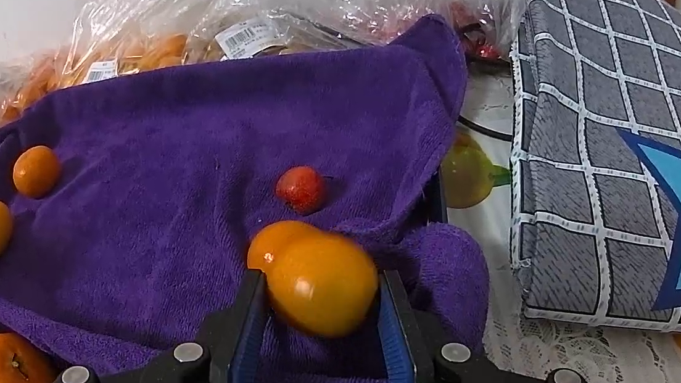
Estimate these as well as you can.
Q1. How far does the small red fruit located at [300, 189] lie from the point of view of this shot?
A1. 17.3 centimeters

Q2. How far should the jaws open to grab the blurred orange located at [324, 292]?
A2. 3.1 centimeters

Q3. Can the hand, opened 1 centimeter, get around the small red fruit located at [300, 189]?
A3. No

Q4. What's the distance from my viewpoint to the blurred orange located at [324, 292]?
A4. 10.0 centimeters

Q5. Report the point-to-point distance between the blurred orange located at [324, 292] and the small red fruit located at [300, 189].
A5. 7.9 centimeters

